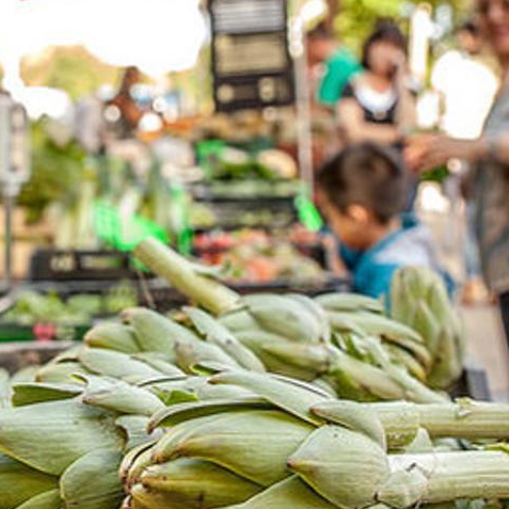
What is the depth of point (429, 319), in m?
1.813
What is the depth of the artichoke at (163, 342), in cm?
145.7
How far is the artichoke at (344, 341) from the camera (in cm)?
149.3
